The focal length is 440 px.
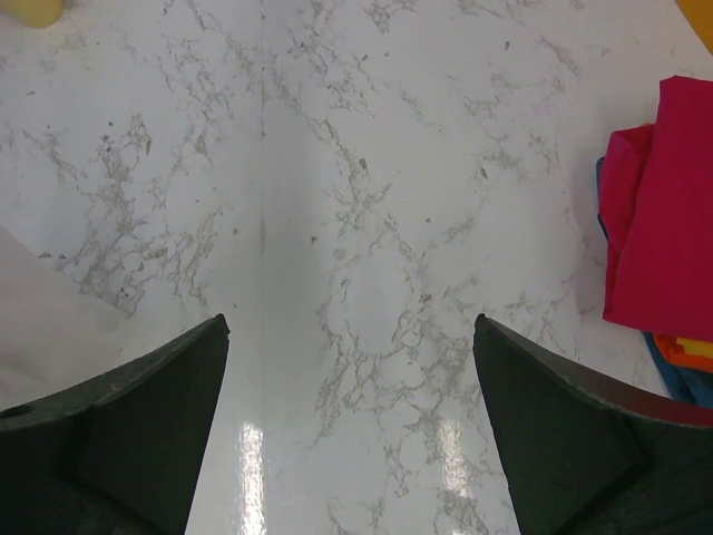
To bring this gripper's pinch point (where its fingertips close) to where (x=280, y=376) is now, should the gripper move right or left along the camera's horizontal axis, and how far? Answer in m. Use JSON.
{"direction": "left", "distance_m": 0.068}

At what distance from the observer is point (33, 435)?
0.060m

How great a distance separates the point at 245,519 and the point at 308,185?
12.76 inches

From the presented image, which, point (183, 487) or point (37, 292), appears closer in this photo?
point (183, 487)

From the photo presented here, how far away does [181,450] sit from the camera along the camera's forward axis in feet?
0.360

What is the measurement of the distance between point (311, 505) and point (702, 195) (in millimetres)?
409

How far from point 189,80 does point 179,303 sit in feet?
0.919

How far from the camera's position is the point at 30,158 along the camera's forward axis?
50.7 cm

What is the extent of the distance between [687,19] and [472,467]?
0.558 meters

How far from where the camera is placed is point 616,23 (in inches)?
20.03

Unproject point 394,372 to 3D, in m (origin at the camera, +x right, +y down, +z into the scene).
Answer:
(0.037, 0.096, 0.402)

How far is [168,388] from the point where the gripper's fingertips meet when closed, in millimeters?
63

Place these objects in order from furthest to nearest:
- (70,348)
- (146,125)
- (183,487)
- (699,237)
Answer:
(146,125)
(70,348)
(699,237)
(183,487)

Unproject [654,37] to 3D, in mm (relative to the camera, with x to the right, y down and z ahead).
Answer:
(348, -268, 499)

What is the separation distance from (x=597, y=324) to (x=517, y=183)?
16.0 cm

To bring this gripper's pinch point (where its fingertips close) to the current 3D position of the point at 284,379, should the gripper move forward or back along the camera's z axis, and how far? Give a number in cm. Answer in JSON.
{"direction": "forward", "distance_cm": 25.8}

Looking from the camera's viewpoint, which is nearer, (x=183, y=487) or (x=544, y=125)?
(x=183, y=487)

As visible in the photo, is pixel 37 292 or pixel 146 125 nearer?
pixel 37 292

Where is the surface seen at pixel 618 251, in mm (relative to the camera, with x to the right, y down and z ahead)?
(234, -15, 382)

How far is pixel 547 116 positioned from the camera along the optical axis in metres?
0.476

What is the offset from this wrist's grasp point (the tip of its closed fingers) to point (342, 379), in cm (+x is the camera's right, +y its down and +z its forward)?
(-0.9, 8.2, 25.4)

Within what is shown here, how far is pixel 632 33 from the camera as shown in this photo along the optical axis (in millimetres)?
503

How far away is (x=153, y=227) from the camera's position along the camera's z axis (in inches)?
18.37

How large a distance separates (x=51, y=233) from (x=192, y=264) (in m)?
0.170

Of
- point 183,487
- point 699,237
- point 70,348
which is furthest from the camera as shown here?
point 70,348

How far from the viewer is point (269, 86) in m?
0.515

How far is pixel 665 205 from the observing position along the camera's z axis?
0.347 metres
